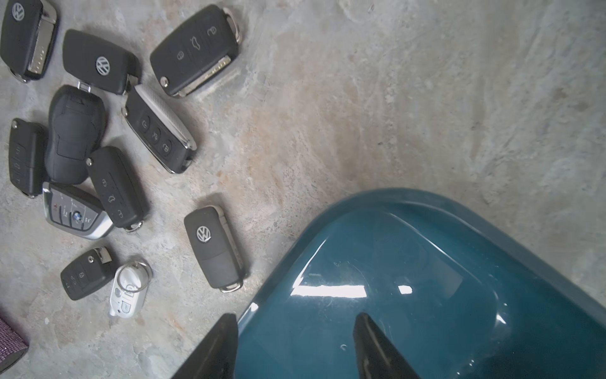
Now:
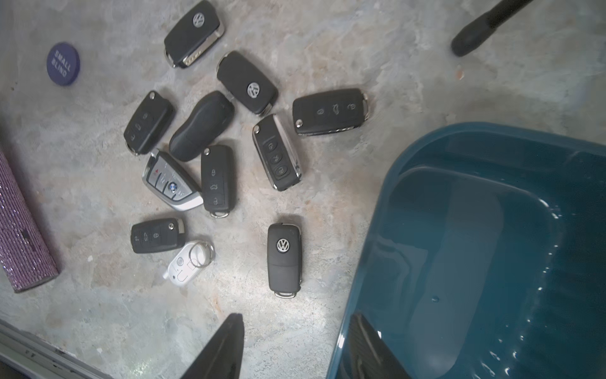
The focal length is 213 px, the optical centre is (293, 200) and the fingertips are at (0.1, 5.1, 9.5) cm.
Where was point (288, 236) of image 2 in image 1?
[204, 221]
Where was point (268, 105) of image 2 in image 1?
[129, 77]
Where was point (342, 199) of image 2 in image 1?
[254, 153]
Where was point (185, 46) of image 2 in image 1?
[21, 51]
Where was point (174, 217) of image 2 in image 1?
[94, 248]
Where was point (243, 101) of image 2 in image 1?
[99, 85]
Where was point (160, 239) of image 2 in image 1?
[87, 277]
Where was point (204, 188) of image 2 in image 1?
[104, 204]
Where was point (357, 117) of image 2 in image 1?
[224, 42]
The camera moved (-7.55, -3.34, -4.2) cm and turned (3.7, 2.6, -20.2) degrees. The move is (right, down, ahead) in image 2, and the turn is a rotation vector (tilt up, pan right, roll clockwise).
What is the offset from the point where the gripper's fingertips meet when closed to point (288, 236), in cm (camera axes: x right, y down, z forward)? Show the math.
Same point in image 1: (204, 221)
Lens distortion: small
Without the rotation = (204, 221) rotated by (-3.7, -2.6, 20.2) degrees = (188, 201)
Shift in x = 188 - 288 = -100 px
Pixels from centre = 188 - 293 = -105 px
Depth = (focal length * move right - pixels from centre * move ahead) / shift = (213 * (-7.55) - (-105) * (-4.2)) / (-100) = (-1608.15 - 441) / (-100) = -2049.15 / (-100) = 20.5 cm
Right of the camera ≈ -0.6 cm
Down from the camera ≈ 3.2 cm
Offset = (right, down, depth) - fingertips = (-0.6, 3.2, 20.5) - (0.1, 5.1, 9.5) = (-0.7, -1.9, 11.0) cm
Between the fingers? no
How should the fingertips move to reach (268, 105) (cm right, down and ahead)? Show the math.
Same point in image 1: (129, 77)
Lens distortion: small
Without the rotation = (129, 77) rotated by (-3.7, -2.6, 20.2) degrees = (171, 42)
Shift in x = 171 - 268 = -97 px
Pixels from centre = 171 - 293 = -122 px
Depth = (focal length * move right - pixels from centre * move ahead) / shift = (213 * (-7.55) - (-122) * (-4.2)) / (-97) = (-1608.15 - 512.4) / (-97) = -2120.55 / (-97) = 21.9 cm
Right of the camera ≈ -2.6 cm
Down from the camera ≈ -9.1 cm
Offset = (right, down, depth) - fingertips = (-2.6, -9.1, 21.9) - (0.1, 5.1, 9.5) = (-2.7, -14.2, 12.4) cm
Between the fingers? no
